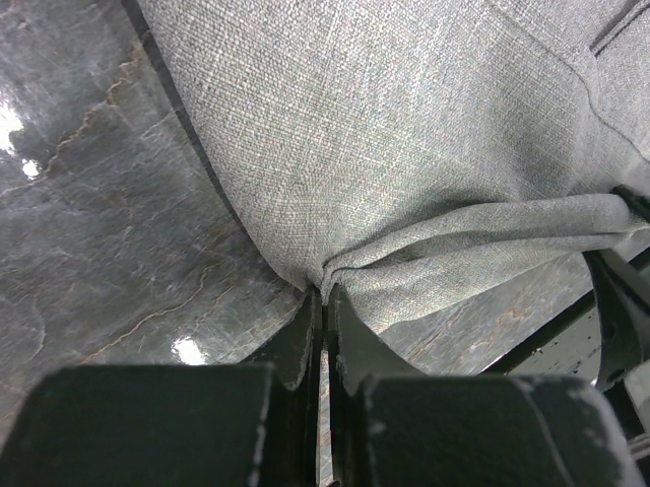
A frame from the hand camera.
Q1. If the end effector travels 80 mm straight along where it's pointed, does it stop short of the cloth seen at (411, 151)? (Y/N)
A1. N

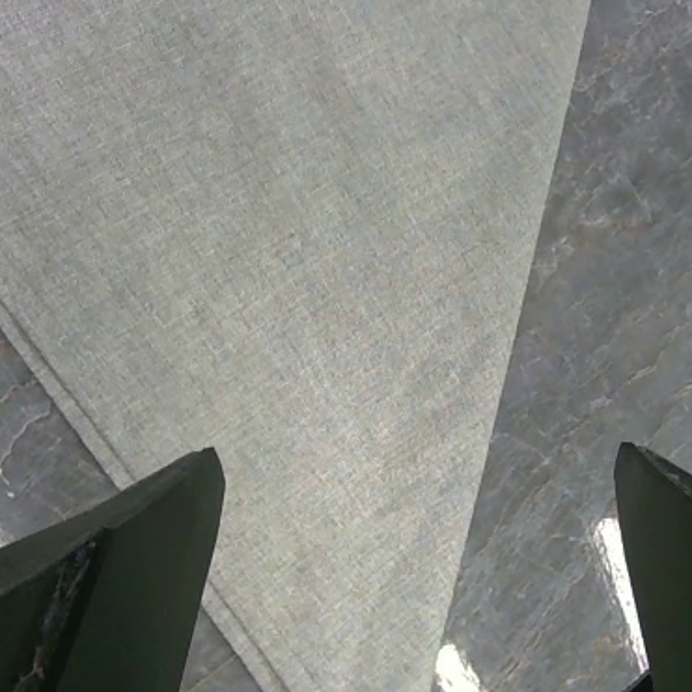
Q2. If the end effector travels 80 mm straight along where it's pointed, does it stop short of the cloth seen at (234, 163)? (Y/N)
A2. Y

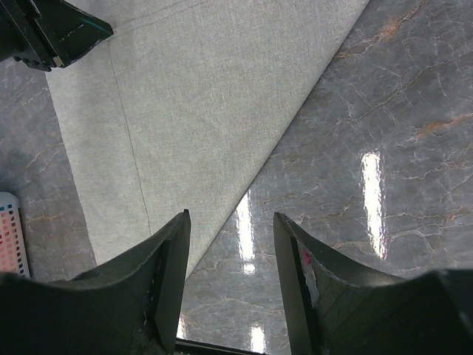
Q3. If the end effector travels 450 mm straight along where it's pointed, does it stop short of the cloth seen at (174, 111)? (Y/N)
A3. N

